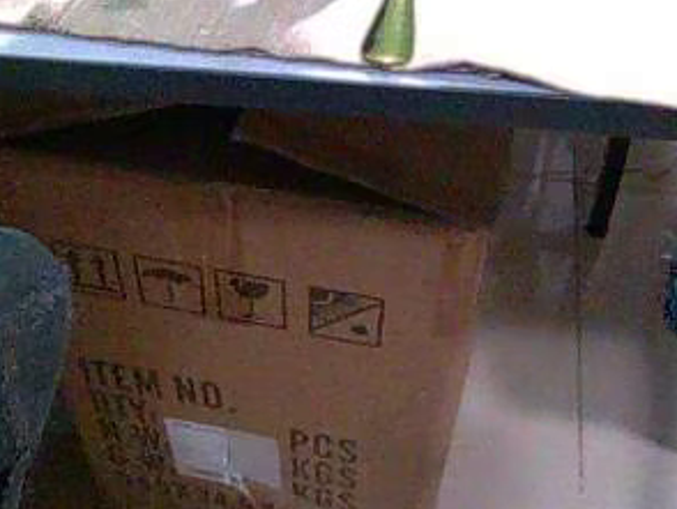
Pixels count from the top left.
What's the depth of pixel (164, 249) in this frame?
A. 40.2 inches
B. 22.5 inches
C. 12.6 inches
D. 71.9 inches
B
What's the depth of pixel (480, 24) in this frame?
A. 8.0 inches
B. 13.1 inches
B
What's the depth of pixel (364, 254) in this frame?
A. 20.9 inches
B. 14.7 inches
A
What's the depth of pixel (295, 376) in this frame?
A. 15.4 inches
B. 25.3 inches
B
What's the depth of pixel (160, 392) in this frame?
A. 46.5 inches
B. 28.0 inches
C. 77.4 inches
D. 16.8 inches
B
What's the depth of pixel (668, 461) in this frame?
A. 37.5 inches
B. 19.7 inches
A
